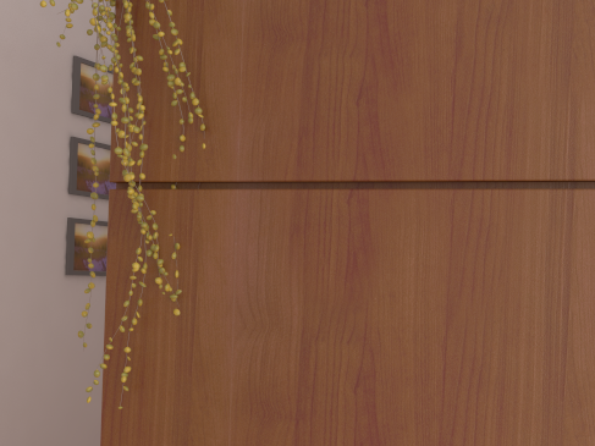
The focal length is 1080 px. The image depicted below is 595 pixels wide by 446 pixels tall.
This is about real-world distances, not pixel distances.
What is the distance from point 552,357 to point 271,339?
37 centimetres

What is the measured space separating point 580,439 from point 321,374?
337 millimetres

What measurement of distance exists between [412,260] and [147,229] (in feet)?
1.23

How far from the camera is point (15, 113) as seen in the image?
4.37 meters

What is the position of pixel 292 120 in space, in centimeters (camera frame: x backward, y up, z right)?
(-144, 14, -1)

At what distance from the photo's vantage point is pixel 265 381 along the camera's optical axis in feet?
4.69

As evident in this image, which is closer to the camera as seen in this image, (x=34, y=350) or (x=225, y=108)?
(x=225, y=108)

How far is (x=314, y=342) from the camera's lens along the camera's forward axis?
141cm

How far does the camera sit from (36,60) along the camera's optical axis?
177 inches

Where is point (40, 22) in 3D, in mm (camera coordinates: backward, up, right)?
(-4525, 824, -1055)

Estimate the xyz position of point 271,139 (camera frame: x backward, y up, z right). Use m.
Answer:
(-1.45, 0.11, -0.03)

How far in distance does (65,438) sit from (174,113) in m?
3.47

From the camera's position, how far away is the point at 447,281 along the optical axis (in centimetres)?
135

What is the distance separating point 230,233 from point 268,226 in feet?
0.19

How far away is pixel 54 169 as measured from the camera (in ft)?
15.1

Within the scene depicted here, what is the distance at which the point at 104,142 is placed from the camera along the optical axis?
4.98 meters

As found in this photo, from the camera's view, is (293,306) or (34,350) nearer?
(293,306)

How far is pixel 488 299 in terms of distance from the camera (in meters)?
1.33

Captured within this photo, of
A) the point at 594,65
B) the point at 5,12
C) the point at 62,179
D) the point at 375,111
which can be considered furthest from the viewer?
the point at 62,179

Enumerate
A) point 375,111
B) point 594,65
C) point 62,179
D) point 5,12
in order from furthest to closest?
point 62,179
point 5,12
point 375,111
point 594,65

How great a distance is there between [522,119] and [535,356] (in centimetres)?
29

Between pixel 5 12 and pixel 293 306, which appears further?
pixel 5 12

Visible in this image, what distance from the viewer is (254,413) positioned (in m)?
1.43
